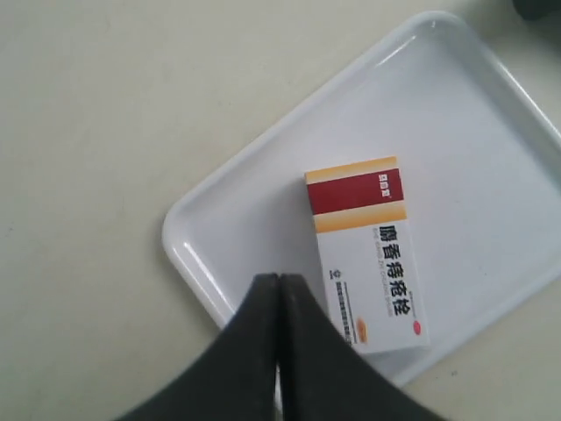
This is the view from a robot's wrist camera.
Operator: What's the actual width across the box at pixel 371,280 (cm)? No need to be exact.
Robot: approximately 6 cm
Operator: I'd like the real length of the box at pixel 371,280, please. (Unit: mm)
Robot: approximately 117 mm
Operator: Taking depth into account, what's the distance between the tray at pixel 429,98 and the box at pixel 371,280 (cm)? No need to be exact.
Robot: approximately 13 cm
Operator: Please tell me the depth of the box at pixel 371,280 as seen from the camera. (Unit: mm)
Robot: approximately 264 mm
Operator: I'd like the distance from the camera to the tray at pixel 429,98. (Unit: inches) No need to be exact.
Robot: approximately 12 in
